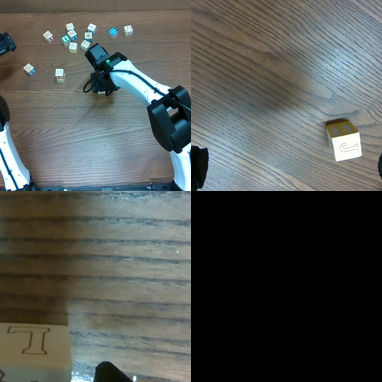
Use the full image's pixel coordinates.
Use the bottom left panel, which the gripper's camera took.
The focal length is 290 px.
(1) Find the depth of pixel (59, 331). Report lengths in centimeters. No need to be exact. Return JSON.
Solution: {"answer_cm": 10}
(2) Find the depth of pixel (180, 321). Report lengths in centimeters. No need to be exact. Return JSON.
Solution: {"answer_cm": 12}
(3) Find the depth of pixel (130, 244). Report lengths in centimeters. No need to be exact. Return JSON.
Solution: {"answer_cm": 11}
